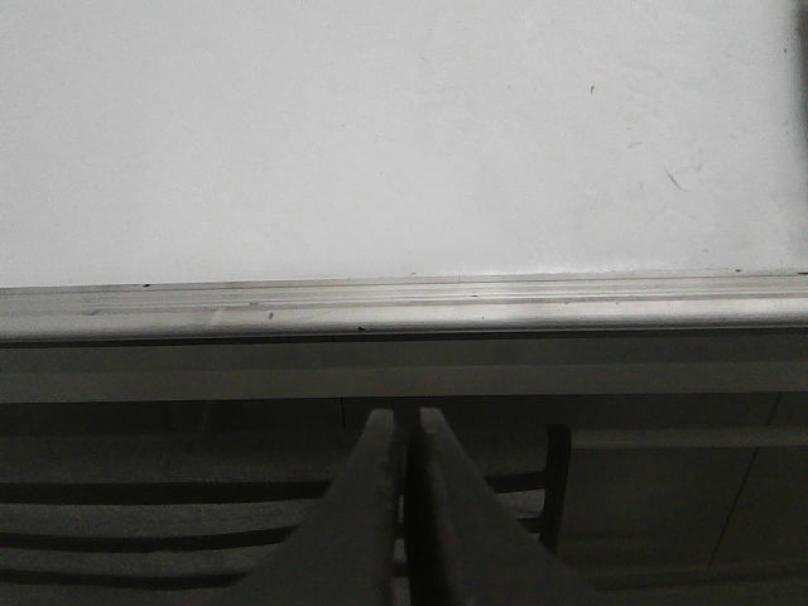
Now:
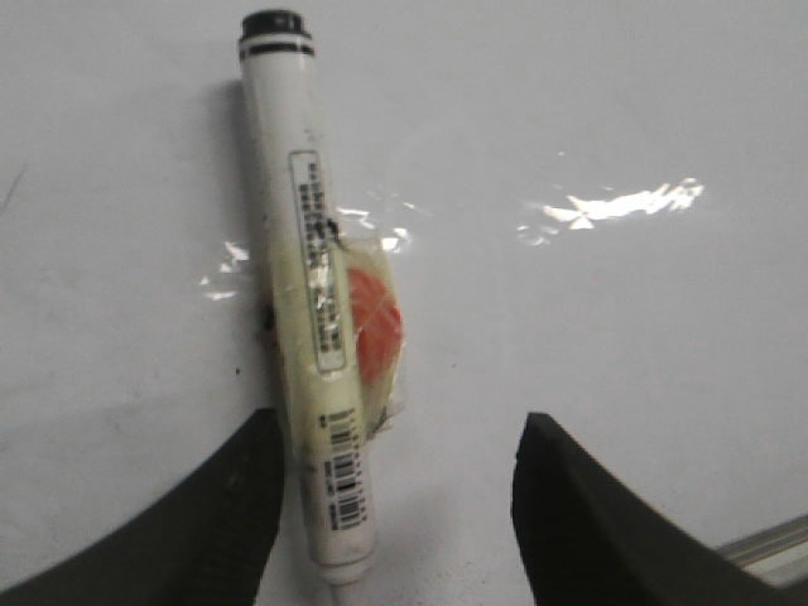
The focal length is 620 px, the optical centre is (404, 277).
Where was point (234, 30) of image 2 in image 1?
out of view
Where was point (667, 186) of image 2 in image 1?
out of view
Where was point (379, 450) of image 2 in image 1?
out of view
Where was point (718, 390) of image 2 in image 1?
out of view
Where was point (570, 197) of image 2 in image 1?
out of view
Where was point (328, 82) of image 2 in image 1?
out of view
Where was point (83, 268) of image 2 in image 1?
out of view
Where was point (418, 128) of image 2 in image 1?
out of view
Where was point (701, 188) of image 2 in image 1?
out of view
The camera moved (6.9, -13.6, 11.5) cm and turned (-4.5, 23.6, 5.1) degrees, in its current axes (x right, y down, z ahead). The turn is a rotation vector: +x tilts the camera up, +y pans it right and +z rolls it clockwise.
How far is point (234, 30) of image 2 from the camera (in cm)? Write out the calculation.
Match in image 1: out of view, so can't triangulate
Estimated depth ≈ 14.0 cm
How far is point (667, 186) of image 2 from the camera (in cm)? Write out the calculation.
Match in image 1: out of view, so can't triangulate
Estimated depth ≈ 18.7 cm
